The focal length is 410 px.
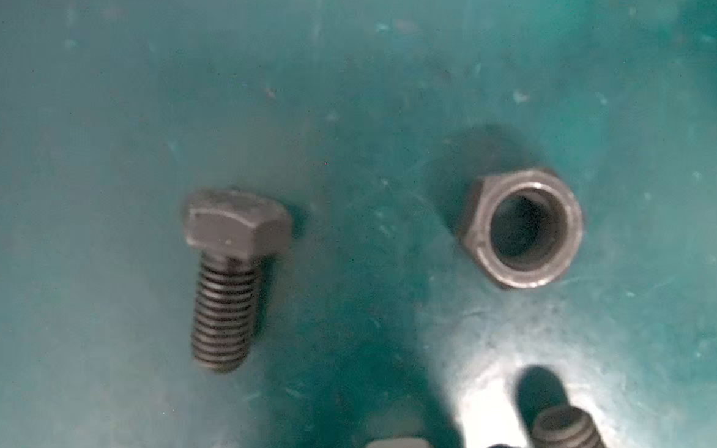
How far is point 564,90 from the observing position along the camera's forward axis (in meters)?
0.084

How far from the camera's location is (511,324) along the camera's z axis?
88mm

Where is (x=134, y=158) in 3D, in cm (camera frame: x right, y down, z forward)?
(-4.5, -1.2, 8.7)

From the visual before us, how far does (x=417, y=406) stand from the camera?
0.295ft

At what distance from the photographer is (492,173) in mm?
86

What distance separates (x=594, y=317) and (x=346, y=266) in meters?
0.056

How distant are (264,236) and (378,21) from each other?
4.5 centimetres

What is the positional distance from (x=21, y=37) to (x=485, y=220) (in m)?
0.094

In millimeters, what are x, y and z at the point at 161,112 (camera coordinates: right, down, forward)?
(-39, -20, 86)

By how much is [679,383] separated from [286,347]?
0.298 feet

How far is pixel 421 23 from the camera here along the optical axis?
0.084 metres

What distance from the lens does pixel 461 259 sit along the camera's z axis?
8.7cm

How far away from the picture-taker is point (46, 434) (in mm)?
92

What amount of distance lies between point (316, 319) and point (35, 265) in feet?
0.195

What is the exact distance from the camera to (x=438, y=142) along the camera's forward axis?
0.085 m

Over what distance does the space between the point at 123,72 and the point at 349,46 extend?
0.044 metres

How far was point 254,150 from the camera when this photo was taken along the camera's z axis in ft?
0.283

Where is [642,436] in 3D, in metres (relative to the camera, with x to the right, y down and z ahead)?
(0.067, 0.047, 0.090)
